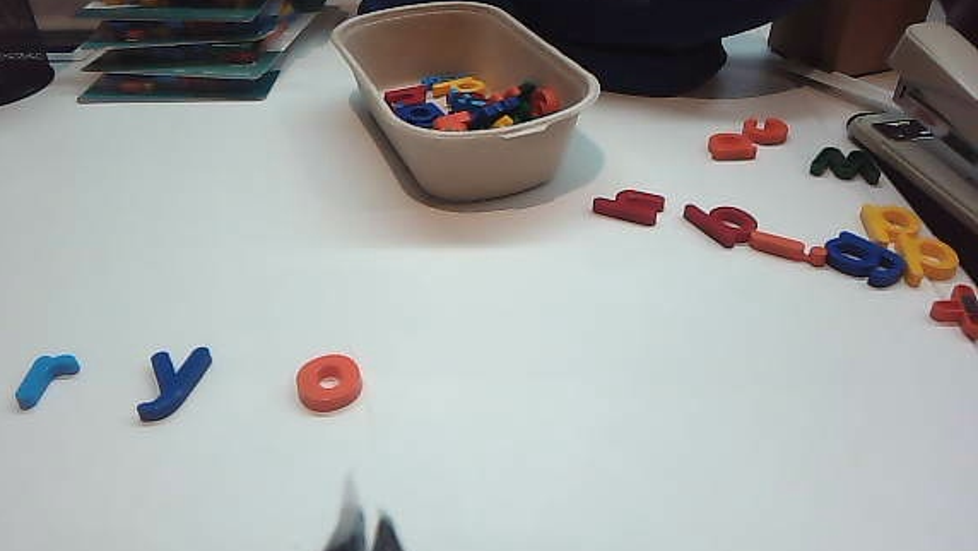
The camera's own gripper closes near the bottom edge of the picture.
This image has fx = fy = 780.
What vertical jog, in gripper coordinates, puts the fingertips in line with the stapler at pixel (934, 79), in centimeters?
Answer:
The up/down move of the end effector in its own frame that lines it up with the stapler at pixel (934, 79) is 5.4 cm down.
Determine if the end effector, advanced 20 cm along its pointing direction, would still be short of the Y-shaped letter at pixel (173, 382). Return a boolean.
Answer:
false
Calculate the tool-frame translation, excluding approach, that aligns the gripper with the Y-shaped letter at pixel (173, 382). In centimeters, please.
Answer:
Go 9.6 cm to the left and 12.2 cm down.
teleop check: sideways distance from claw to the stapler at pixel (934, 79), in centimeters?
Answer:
About 24.3 cm to the right, I think.
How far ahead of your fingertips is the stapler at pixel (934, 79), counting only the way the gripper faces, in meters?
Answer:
0.306 m more.
